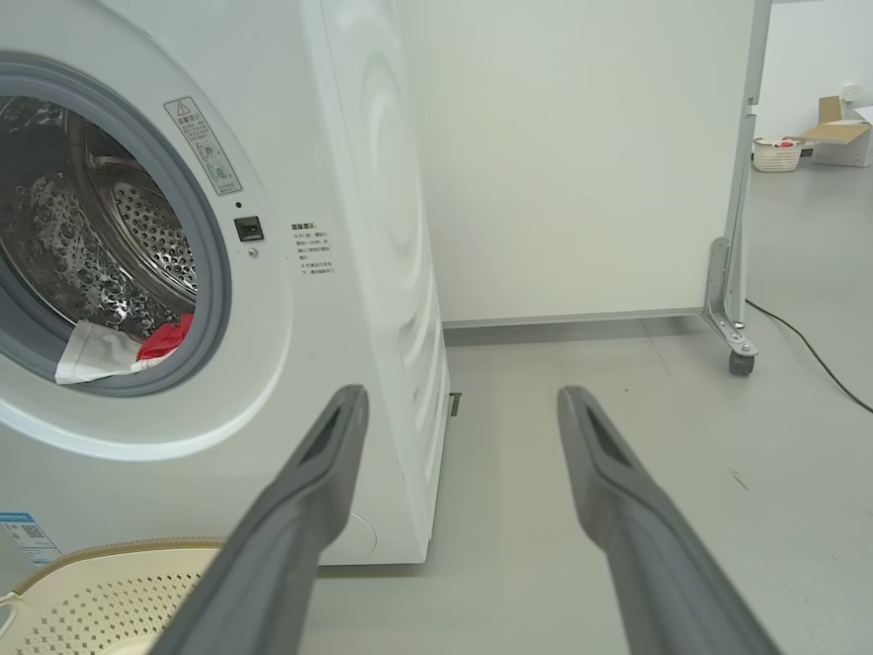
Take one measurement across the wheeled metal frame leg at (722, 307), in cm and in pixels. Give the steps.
Actual span: about 25.3 cm
Opposite edges: (709, 254), (739, 374)
Span in pixels = sqrt((739 - 709)^2 + (374 - 254)^2) = 124 px
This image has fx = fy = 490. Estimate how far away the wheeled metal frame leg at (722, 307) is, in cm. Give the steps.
Distance = focal length * actual span / span in pixels = 490 * 25.3 / 124 = 100.0 cm
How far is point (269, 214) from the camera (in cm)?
42.0
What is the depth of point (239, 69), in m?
0.348
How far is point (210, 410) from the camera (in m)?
0.546
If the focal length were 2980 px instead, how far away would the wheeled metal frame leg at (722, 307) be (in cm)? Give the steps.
Distance = focal length * actual span / span in pixels = 2980 * 25.3 / 124 = 608.0 cm
